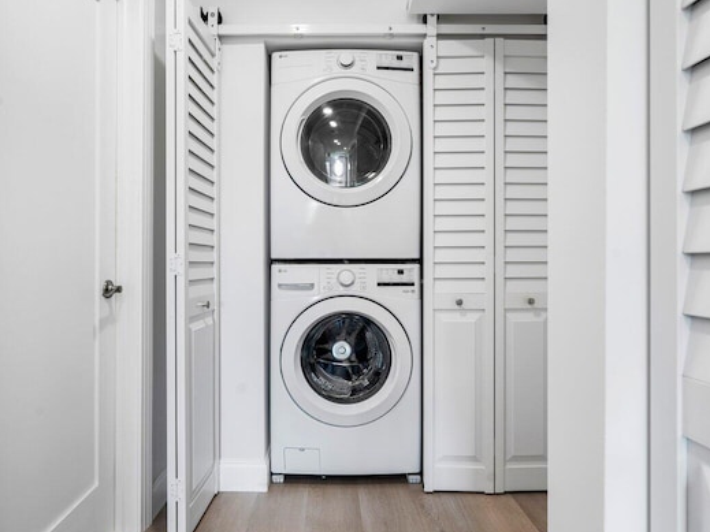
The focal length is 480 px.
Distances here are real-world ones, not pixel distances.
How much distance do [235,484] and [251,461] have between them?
0.12 m

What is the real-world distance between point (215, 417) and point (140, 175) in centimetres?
104

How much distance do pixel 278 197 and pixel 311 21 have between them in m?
0.83

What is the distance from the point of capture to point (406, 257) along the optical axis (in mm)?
2155

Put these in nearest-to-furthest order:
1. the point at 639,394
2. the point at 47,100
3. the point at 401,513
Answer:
the point at 639,394
the point at 47,100
the point at 401,513

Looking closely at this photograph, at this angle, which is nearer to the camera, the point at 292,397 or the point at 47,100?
the point at 47,100

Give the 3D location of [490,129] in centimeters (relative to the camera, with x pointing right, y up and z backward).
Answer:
(59, 59, -206)

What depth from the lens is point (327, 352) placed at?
2226 millimetres

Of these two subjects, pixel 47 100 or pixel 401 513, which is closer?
pixel 47 100

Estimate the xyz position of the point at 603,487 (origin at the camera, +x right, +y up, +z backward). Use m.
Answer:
(0.34, -0.30, -0.64)

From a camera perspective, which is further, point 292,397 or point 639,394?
point 292,397

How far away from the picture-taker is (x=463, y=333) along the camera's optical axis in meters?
2.08

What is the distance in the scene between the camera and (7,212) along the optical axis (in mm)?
1182

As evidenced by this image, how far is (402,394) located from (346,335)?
366mm

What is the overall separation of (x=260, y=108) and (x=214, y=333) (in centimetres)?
100

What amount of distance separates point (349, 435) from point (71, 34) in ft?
5.92

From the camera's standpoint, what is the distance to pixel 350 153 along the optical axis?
2.25 meters

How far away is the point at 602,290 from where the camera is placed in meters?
0.65

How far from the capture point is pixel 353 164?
7.37 feet

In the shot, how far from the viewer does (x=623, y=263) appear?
643mm

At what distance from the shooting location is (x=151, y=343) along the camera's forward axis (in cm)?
182

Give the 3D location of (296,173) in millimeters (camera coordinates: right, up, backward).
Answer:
(-261, 415, -2137)

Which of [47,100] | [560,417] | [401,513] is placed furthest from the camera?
[401,513]
